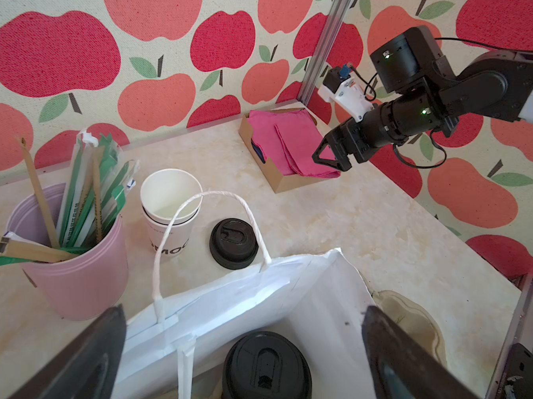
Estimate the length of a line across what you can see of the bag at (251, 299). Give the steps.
True span ~ 15.8 cm
Endpoints: (153, 300), (372, 298)
Span in the image = sqrt((372 - 153)**2 + (300 - 298)**2) = 219 px
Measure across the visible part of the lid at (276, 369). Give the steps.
True span ~ 8.6 cm
Endpoints: (223, 369), (309, 369)
Span in the image = 309 - 223 = 86 px
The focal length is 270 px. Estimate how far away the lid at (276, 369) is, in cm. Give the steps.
Distance from the camera = focal length * true span / span in the image = 270 * 8.6 / 86 = 27.0 cm
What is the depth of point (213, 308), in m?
0.192
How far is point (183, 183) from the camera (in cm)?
41.9
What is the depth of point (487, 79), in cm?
29.1
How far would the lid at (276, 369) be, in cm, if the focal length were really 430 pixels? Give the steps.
Distance from the camera = focal length * true span / span in the image = 430 * 8.6 / 86 = 43.0 cm
